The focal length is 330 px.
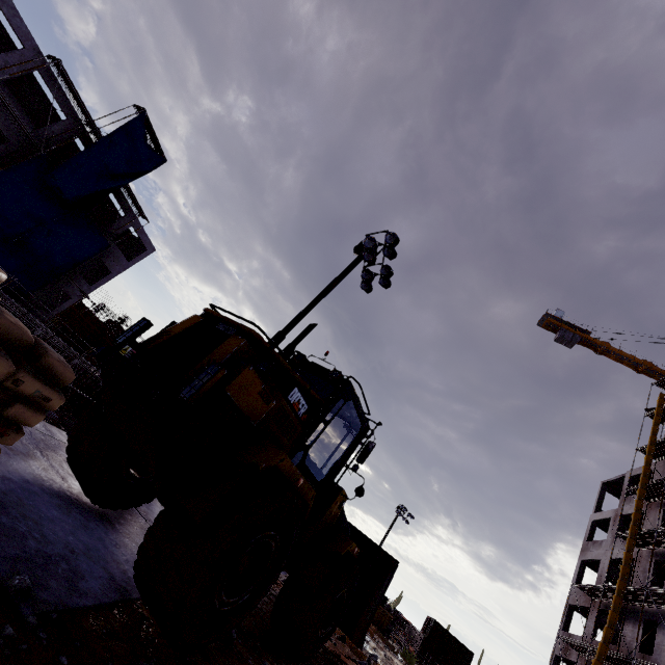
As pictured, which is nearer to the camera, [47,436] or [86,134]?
[47,436]

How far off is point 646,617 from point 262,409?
1285 inches

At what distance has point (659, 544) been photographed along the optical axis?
23438mm

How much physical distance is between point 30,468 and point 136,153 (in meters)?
29.8

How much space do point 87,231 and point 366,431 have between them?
3000cm

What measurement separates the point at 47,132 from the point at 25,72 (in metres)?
3.37

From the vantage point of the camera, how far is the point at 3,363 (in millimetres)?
2682

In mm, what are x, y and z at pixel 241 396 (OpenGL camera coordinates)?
(-1113, -782, -4070)

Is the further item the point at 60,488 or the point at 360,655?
the point at 360,655

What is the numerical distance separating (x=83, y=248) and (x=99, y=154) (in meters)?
7.50

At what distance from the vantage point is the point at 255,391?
4.22 metres

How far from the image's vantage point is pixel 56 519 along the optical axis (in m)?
3.94

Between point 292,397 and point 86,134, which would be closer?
point 292,397

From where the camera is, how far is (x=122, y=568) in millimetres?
4141

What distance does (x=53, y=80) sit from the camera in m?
22.3

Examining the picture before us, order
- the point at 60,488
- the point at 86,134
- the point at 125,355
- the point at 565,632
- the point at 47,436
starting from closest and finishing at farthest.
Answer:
the point at 125,355, the point at 60,488, the point at 47,436, the point at 86,134, the point at 565,632

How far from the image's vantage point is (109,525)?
4.93 m

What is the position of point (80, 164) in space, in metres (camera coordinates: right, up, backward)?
(-18.18, 12.10, -23.98)

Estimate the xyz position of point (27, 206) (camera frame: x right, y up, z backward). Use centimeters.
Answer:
(-2110, 873, -2300)

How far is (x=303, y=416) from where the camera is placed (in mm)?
5805

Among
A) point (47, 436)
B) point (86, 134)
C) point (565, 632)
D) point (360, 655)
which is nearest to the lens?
point (47, 436)

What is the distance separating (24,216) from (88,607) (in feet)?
97.4

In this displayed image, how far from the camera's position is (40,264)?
25.3 meters
